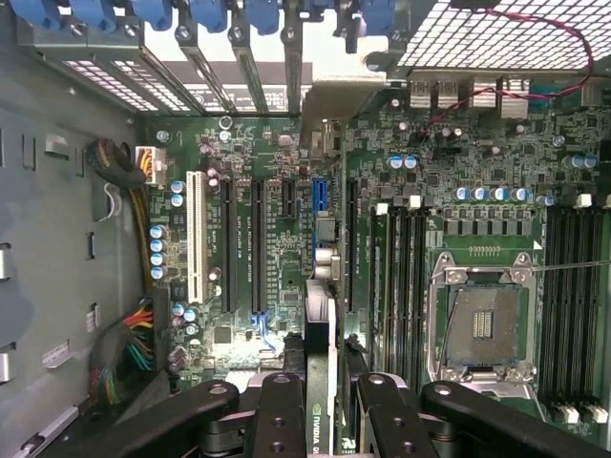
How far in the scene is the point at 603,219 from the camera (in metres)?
0.259

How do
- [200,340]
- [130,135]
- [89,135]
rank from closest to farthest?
[89,135] < [130,135] < [200,340]

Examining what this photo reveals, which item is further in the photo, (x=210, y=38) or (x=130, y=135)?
(x=130, y=135)

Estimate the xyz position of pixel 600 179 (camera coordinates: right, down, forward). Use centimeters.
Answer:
(20.5, -3.7, 25.8)

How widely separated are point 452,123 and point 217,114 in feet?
0.519

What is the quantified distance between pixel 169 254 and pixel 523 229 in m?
0.242

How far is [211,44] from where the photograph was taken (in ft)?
0.485

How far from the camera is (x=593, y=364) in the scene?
266 mm

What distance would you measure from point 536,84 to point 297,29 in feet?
0.575

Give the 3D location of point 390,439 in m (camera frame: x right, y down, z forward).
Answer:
(0.018, 0.043, 0.078)

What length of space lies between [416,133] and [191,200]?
0.152m

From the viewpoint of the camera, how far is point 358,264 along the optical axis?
0.258 metres

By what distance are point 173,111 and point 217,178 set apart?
5.0 cm

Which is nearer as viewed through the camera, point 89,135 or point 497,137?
point 89,135

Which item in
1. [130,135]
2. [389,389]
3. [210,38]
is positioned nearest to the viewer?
[389,389]

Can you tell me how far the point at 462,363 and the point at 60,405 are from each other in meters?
0.242

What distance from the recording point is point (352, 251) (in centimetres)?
25.7

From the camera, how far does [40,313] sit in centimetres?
15.8

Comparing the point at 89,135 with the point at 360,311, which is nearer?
the point at 89,135

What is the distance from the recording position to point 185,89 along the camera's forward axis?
0.651 feet

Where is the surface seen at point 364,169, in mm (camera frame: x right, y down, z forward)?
(40, -44, 256)

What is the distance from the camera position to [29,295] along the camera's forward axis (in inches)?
5.95

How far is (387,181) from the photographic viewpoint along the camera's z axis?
0.256 meters
